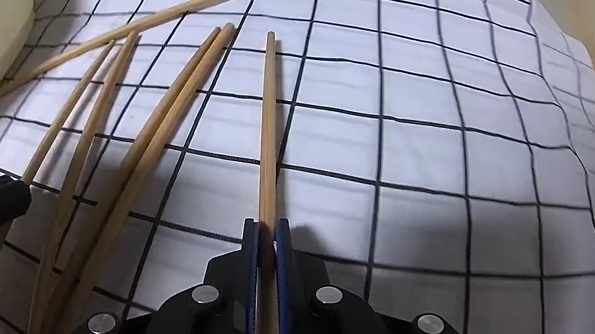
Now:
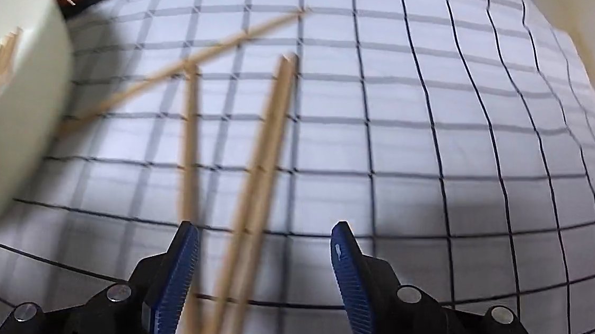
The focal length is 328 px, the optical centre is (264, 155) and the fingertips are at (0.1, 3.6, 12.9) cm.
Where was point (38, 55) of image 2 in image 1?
out of view
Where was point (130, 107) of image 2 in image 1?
[61, 71]
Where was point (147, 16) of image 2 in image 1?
out of view
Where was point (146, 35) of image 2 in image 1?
[99, 3]
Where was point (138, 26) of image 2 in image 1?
out of view
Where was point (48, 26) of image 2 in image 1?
out of view
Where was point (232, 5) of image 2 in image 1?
out of view
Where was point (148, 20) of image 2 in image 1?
out of view
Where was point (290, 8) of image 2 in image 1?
out of view
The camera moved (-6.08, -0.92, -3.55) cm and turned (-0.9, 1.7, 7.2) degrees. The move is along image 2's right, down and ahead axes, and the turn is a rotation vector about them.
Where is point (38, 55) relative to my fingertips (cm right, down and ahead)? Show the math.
Same point in image 1: out of view, so can't triangulate
Depth ≈ 17.8 cm
Right of the camera ≈ -15.5 cm
Down from the camera ≈ -6.9 cm
Offset = (right, down, depth) - fingertips = (-15.5, -6.9, 17.8) - (0.1, 3.6, 12.9) = (-15.6, -10.5, 4.9) cm
Is that point where the fingertips would close? no
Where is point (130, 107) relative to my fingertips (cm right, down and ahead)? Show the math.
Same point in image 1: (61, 71)
Lens distortion: too large to triangulate
Depth ≈ 23.3 cm
Right of the camera ≈ -10.2 cm
Down from the camera ≈ -3.7 cm
Offset = (right, down, depth) - fingertips = (-10.2, -3.7, 23.3) - (0.1, 3.6, 12.9) = (-10.3, -7.3, 10.4) cm
Is that point where the fingertips would close? no
